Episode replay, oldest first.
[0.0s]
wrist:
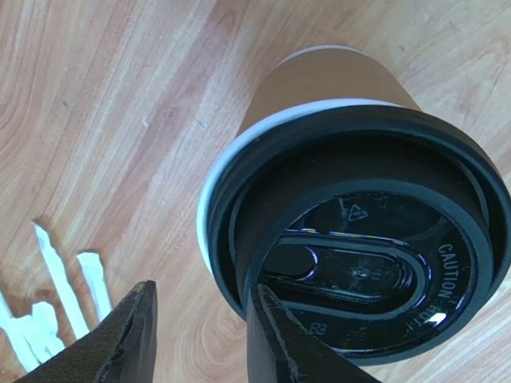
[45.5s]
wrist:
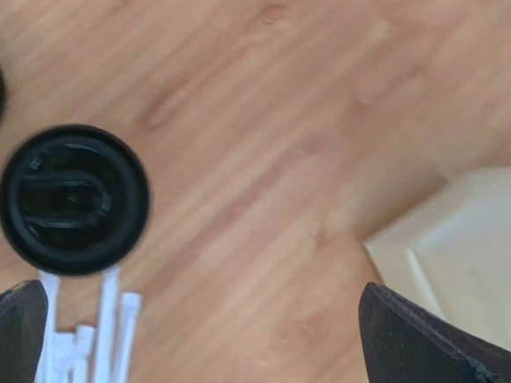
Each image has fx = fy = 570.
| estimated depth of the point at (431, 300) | 375 mm |
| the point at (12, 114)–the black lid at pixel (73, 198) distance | 136 mm |
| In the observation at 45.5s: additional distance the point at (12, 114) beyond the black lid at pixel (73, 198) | 95 mm |
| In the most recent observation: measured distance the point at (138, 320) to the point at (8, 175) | 157 mm |
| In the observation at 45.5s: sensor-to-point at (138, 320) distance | 410 mm |
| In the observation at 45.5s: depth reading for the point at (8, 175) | 303 mm |
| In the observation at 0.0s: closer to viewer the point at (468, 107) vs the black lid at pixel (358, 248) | the black lid at pixel (358, 248) |
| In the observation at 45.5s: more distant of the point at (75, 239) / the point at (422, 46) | the point at (422, 46) |
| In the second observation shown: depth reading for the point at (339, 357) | 442 mm |
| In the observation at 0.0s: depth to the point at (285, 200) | 150 mm |
